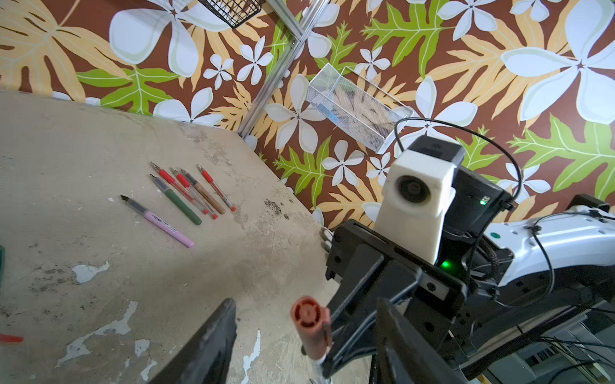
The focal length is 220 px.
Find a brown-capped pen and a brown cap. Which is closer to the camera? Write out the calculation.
Brown-capped pen: at (195, 183), depth ≈ 44.1 cm
Brown cap: at (310, 316), depth ≈ 8.2 cm
Comparison: 8.2 < 44.1
Closer: brown cap
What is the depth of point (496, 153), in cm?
55.9
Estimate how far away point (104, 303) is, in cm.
22.6
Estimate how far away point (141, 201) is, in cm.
33.9
